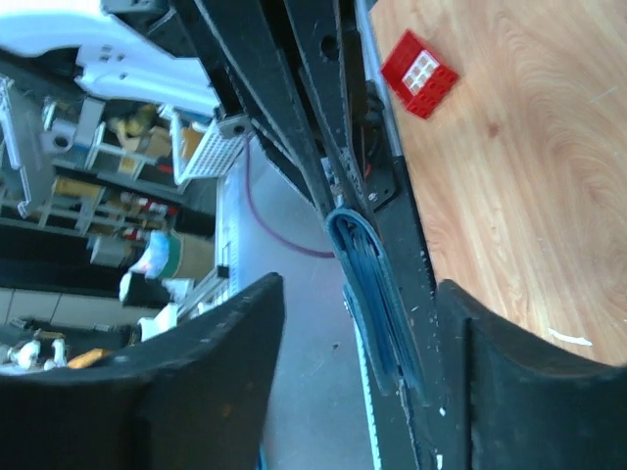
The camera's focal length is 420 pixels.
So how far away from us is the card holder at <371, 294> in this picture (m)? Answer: 0.146
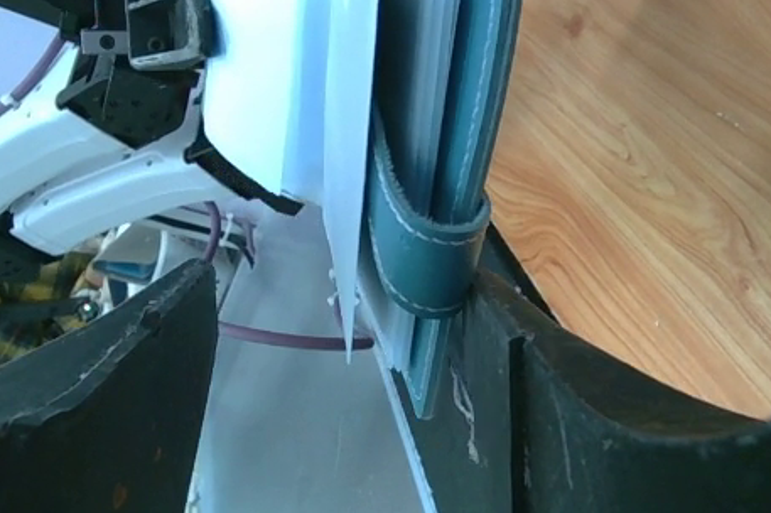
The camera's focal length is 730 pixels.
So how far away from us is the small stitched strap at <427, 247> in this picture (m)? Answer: 0.127
